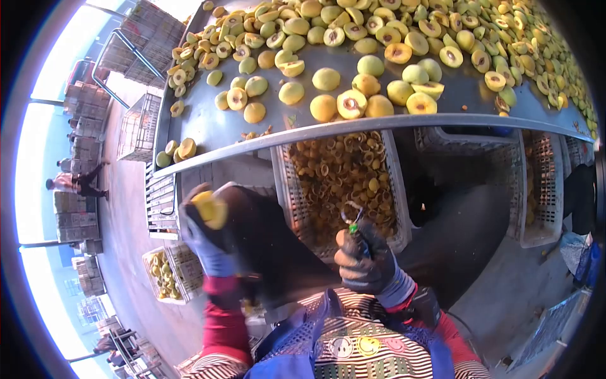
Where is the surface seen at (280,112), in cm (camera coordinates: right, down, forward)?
(-7.5, -19.6, 43.2)

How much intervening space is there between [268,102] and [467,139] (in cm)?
58.0

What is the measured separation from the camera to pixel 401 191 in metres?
0.463

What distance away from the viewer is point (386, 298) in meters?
0.268

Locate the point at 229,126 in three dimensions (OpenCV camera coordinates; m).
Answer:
(-0.226, -0.188, 0.474)

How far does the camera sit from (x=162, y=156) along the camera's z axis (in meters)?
0.513

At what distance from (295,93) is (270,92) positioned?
0.091 metres

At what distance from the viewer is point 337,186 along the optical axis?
2.195 feet

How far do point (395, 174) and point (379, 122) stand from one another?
0.682 feet

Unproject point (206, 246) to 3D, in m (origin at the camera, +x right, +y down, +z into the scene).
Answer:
(-0.159, 0.078, 0.254)

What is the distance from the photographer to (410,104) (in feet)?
1.041

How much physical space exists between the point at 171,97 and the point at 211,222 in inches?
26.55

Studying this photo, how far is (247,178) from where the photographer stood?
910mm

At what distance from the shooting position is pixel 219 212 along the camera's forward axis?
11.20 inches

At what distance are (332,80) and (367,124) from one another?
14.7 centimetres

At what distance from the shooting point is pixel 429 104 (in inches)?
11.42

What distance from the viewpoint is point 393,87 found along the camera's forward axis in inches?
12.74

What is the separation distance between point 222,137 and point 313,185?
1.166 feet
